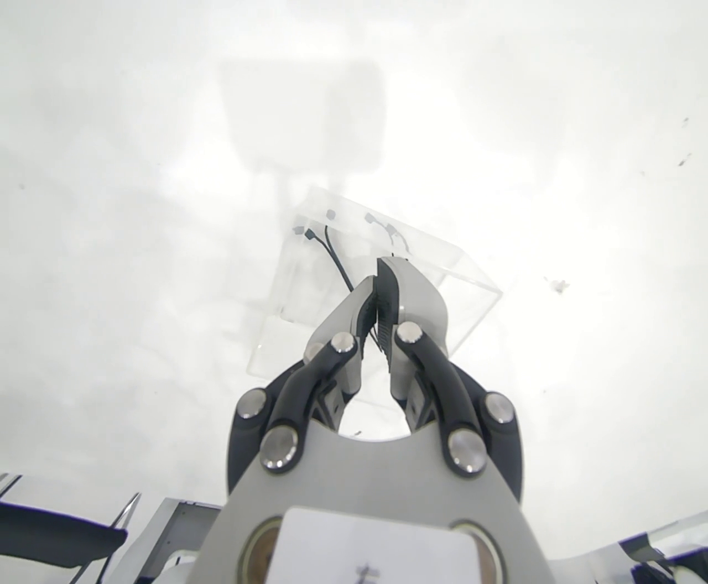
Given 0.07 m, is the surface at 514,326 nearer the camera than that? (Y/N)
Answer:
N
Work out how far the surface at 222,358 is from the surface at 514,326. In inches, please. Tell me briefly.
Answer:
Measured in 3D, the distance from the surface at 222,358 to the surface at 514,326 is 8.2 in.
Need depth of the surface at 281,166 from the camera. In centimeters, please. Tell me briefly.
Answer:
Along the camera's viewing axis, the surface at 281,166 is 11.8 cm out.
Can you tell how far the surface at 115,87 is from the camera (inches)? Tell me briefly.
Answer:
The surface at 115,87 has a depth from the camera of 4.0 in.
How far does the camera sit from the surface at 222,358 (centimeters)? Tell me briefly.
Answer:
The depth of the surface at 222,358 is 17.6 cm.
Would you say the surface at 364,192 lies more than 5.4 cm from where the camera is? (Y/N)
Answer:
Y
